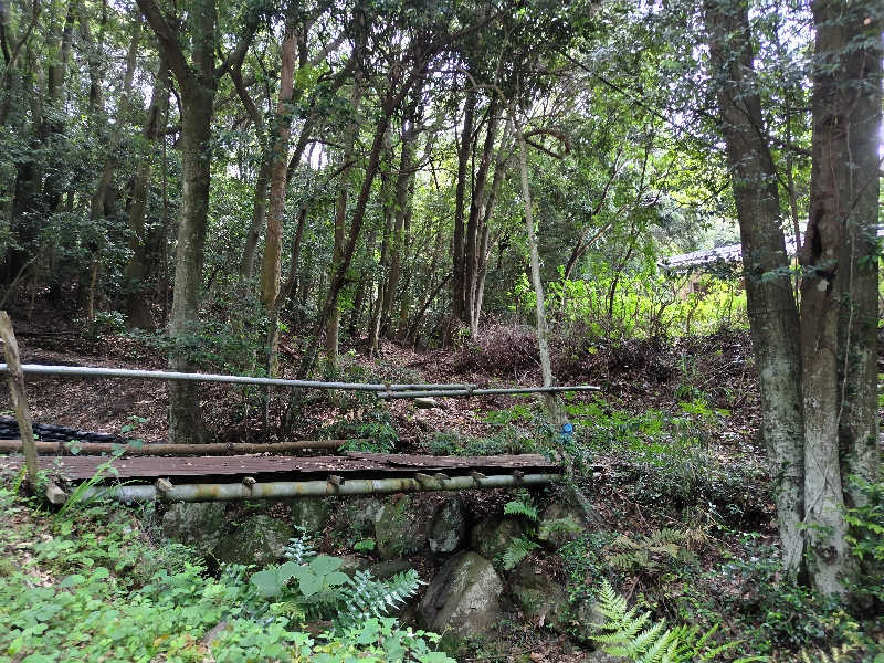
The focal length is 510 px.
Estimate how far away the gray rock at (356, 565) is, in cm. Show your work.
Edge pixels: (341, 563), (370, 563)
Real size ≈ 31.2 cm
Size in the image = 370 − 341 = 29 px
Depth = focal length × real size ÷ size in the image = 510 × 31.2 ÷ 29 = 548.7 cm
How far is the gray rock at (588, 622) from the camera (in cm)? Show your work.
Edge pixels: (590, 599), (590, 639)
Real size ≈ 34.0 cm
Size in the image = 639 − 599 = 40 px
Depth = focal length × real size ÷ size in the image = 510 × 34.0 ÷ 40 = 433.5 cm
